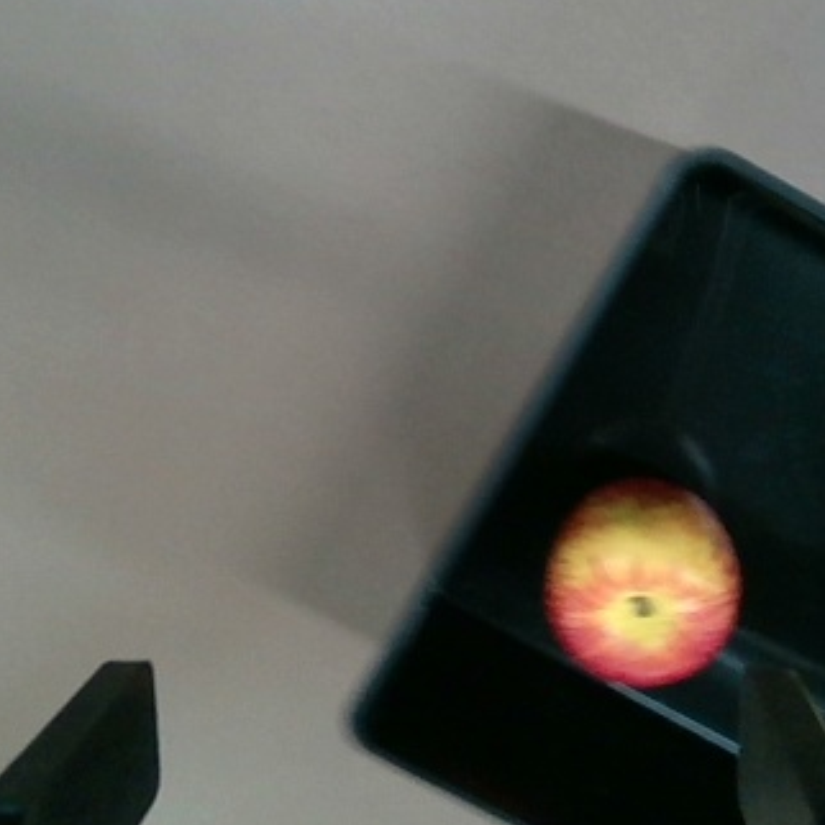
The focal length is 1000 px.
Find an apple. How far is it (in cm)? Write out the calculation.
Position in the image: (641, 585)
Edge pixels: (619, 681), (669, 485)
Apparent size = √((669 - 619)² + (681 - 485)²) = 202 px
True size ≈ 7.6 cm
Depth = focal length × true size / apparent size = 1000 × 7.6 / 202 = 37.6 cm
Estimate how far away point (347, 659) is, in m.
0.461
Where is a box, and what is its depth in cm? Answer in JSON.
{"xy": [762, 334], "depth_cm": 39.5}
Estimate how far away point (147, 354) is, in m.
0.427
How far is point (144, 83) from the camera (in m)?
0.392
